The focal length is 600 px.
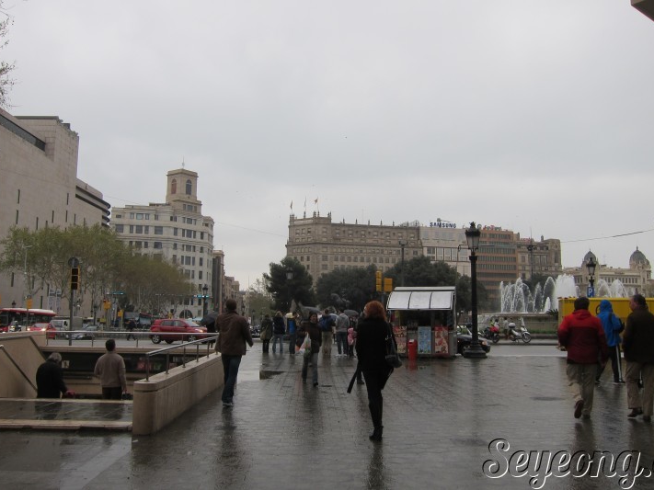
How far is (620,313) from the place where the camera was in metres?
29.0

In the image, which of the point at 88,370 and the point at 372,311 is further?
the point at 88,370

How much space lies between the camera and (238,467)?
611 cm

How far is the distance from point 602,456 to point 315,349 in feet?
25.6

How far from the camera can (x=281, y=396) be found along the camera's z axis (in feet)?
38.1

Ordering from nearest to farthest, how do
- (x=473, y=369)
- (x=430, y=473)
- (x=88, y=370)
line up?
(x=430, y=473), (x=473, y=369), (x=88, y=370)

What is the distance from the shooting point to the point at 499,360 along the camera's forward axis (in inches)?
827

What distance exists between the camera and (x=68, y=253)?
56.3 metres

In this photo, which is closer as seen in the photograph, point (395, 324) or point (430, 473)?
point (430, 473)

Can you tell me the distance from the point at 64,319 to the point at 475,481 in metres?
55.0

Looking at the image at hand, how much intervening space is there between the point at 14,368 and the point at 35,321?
43.2 metres

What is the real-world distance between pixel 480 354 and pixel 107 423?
16.7 meters

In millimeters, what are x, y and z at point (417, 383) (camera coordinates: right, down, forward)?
(2083, 3206, 13725)

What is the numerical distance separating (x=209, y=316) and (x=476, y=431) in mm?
18061

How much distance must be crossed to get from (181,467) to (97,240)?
179ft

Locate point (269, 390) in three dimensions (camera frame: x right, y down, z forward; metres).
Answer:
(-1.22, 3.06, 12.60)

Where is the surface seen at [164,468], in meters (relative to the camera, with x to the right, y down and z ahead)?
(-1.66, 2.28, 6.13)

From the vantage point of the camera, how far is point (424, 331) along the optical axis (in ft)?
73.7

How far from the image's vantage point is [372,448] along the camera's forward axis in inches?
273

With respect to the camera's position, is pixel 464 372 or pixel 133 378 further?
pixel 133 378

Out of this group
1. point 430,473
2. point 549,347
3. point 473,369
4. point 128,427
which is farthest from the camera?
point 549,347

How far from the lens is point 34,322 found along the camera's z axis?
5100 centimetres

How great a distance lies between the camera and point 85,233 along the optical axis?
56.7 meters
